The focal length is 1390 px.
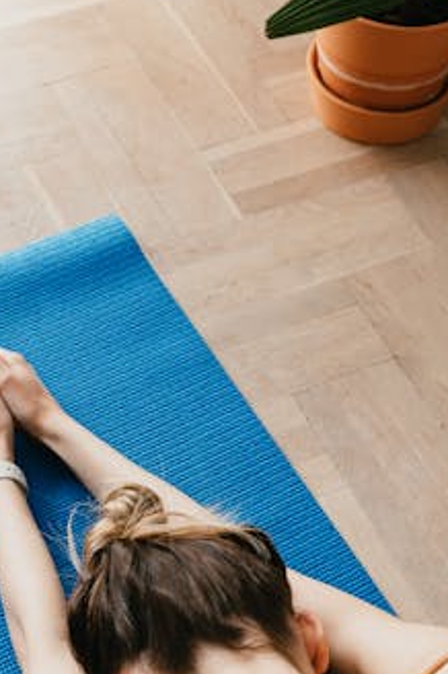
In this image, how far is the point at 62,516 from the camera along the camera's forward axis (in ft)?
6.30

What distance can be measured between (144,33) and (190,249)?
516 millimetres

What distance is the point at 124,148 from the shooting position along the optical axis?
7.81 ft

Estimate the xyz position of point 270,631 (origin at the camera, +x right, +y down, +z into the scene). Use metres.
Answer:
(0.05, 0.29, 1.40)

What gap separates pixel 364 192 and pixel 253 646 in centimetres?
115

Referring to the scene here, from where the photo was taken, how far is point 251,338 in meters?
2.17

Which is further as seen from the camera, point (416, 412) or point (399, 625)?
point (416, 412)

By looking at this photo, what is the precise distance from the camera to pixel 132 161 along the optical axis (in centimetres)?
237

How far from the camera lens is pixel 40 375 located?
2.07 metres

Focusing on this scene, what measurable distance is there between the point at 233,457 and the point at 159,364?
7.6 inches

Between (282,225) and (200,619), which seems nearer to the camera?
(200,619)

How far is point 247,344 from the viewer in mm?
2160

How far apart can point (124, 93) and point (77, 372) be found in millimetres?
616

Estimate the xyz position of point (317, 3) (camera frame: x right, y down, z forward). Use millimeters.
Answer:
(136, -489, 2038)

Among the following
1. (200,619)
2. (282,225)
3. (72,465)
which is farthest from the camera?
(282,225)

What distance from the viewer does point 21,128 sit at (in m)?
2.40

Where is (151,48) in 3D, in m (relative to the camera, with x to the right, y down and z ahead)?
(-0.13, -0.53, 2.53)

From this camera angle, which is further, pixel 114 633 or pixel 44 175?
pixel 44 175

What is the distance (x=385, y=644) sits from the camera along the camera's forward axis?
5.17ft

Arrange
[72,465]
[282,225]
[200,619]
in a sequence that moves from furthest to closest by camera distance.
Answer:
[282,225] → [72,465] → [200,619]

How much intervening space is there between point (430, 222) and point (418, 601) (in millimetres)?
693

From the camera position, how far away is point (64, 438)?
1935mm

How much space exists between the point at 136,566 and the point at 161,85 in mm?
1259
